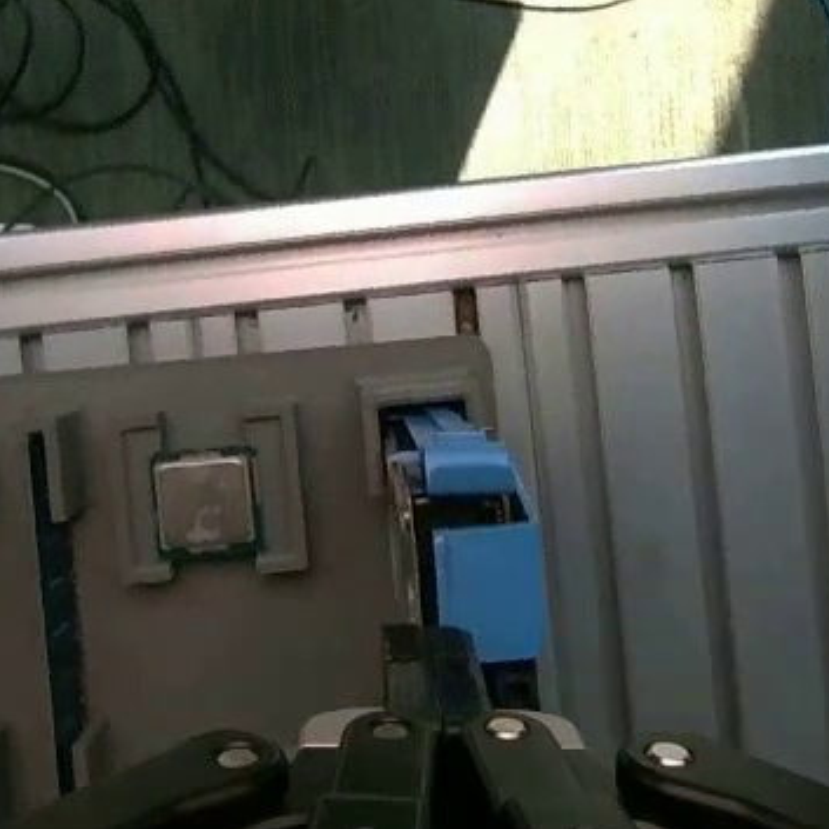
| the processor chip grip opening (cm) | 3.4 |
